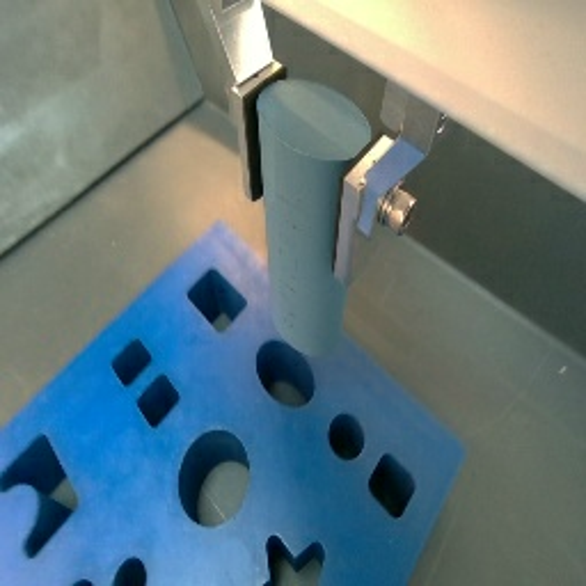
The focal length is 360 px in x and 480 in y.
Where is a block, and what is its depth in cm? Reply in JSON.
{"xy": [138, 493], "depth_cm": 21.3}
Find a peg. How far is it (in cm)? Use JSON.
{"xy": [298, 218], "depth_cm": 13.3}
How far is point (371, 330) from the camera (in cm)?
31.7
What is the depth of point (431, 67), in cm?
7.3
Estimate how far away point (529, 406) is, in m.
0.28
